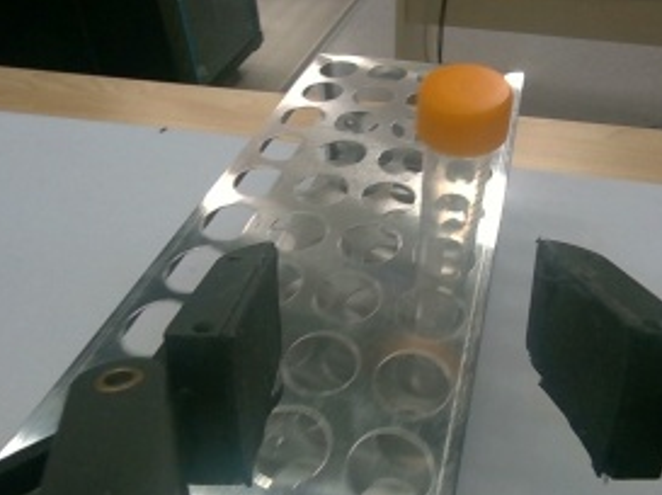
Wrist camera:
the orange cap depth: 11.5 centimetres.
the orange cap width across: 2.0 centimetres.
